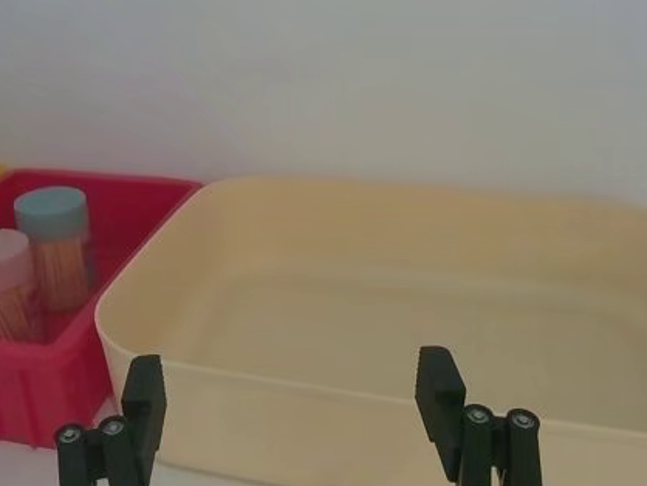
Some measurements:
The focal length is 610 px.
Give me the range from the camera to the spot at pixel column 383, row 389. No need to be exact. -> Estimated at 40 cm.
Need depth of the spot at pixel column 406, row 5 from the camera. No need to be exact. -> The spot at pixel column 406, row 5 sits about 44 cm away.
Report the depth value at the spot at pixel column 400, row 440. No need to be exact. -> That's 27 cm.
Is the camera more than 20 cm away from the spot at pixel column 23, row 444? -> yes
